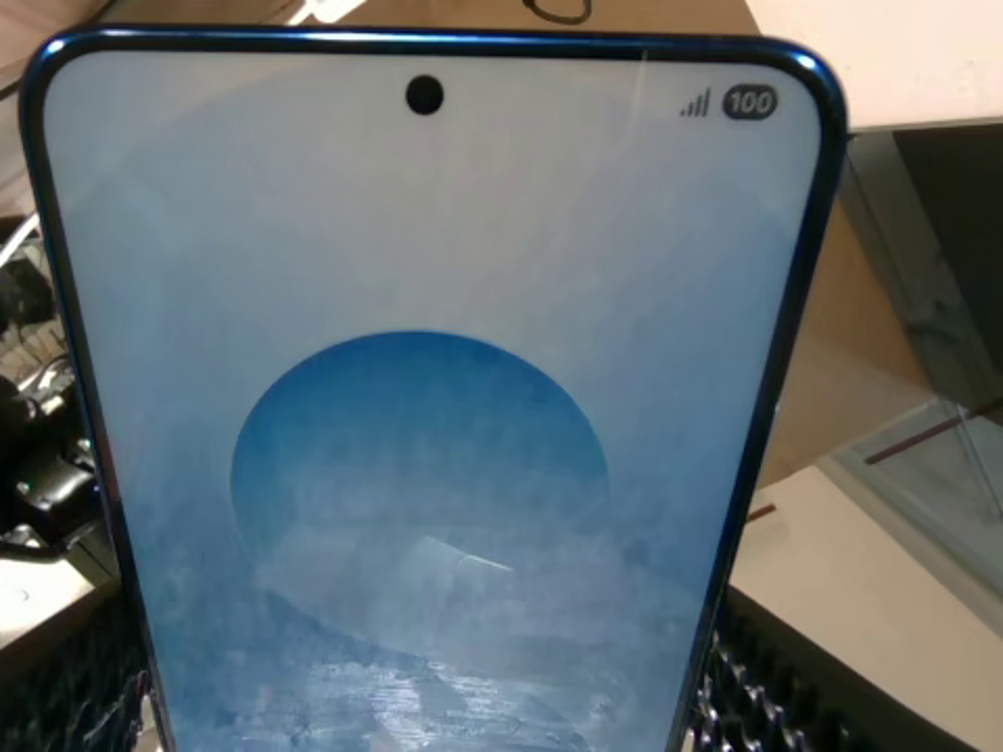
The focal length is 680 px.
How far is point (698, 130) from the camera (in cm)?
6.3
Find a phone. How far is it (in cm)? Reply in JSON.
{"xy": [433, 249], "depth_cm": 6.8}
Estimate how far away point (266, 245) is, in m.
0.068
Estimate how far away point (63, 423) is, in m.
0.418
